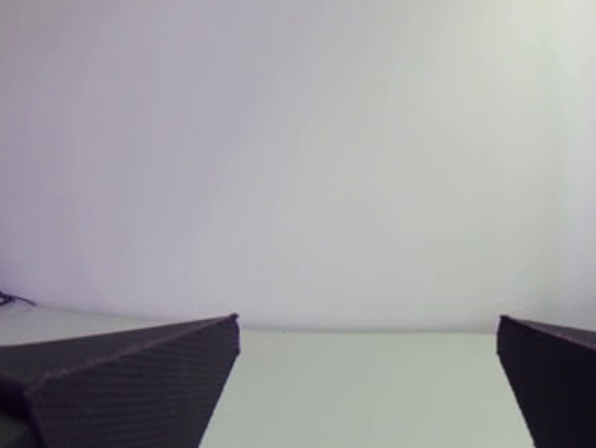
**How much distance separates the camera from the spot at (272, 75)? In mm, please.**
Around 804 mm.

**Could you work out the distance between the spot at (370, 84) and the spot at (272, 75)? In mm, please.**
Roughly 195 mm.

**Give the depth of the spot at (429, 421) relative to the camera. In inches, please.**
The camera is 19.5 in from the spot at (429, 421).

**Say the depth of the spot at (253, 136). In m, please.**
Close to 0.828 m.

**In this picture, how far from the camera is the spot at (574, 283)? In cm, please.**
The depth is 75.3 cm.

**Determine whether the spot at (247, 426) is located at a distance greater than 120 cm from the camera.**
No

